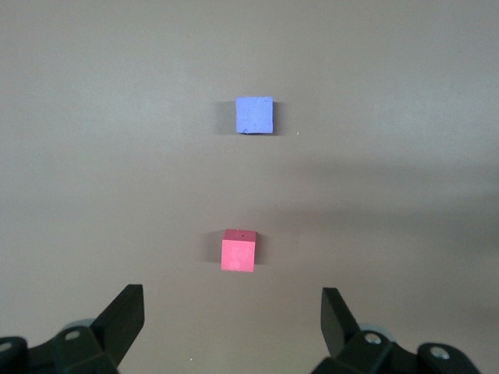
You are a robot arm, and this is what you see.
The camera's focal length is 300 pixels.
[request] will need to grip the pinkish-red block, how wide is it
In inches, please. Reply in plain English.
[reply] Around 2.3 in across.
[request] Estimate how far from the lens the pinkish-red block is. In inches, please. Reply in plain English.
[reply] 21.5 in or so.
